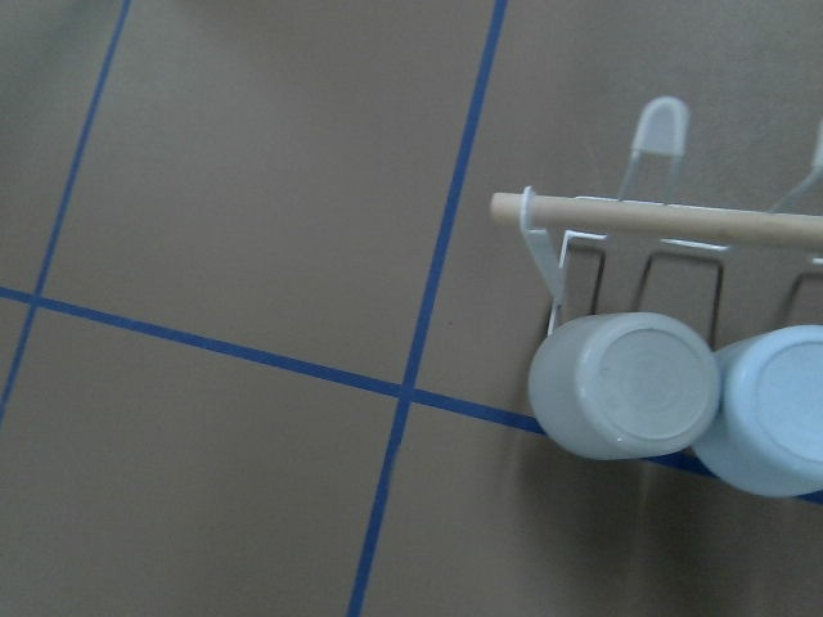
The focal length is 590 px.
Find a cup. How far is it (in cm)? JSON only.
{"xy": [624, 384], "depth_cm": 23.4}
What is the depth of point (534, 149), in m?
0.435
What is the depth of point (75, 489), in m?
0.514
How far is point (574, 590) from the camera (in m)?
0.370
